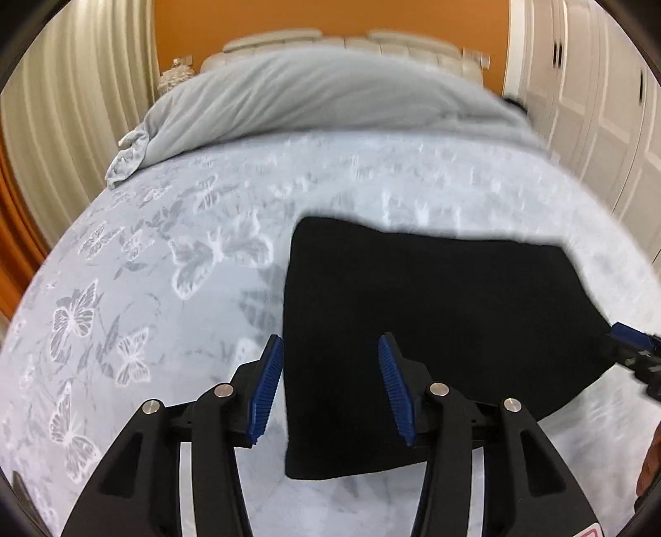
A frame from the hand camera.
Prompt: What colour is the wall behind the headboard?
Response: The wall behind the headboard is orange.

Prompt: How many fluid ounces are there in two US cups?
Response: There are 16 US fluid ounces in two US cups.

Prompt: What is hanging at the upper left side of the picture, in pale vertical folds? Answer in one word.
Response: Curtain

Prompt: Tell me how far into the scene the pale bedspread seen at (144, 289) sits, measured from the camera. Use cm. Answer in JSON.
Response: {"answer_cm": 26.0}

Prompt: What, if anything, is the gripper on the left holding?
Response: The gripper on the left isn't holding anything; its jaws are open and empty.

